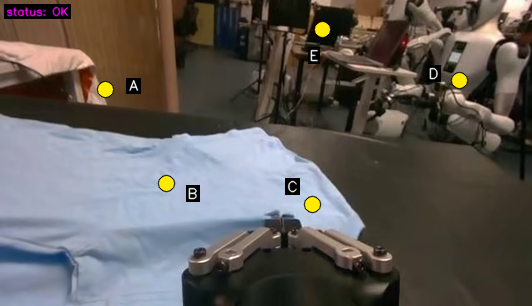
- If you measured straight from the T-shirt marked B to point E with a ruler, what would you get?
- ~342 cm
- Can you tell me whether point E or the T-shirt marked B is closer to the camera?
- the T-shirt marked B
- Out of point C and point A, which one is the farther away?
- point A
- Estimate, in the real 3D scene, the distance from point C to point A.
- ~184 cm
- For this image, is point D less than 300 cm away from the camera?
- yes
